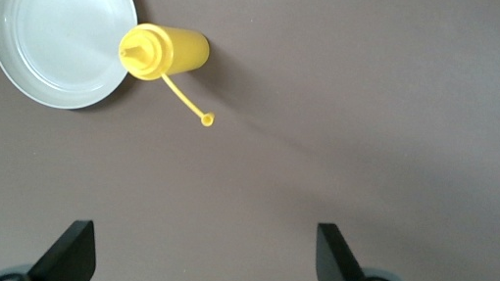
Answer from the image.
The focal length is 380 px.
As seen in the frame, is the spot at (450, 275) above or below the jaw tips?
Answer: below
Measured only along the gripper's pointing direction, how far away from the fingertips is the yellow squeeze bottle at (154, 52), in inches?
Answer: 6in
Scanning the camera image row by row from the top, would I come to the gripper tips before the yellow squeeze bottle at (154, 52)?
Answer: no
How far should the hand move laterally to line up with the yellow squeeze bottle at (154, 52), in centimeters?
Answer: 5cm left
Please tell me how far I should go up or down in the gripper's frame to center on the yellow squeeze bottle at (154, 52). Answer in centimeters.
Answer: 8cm up
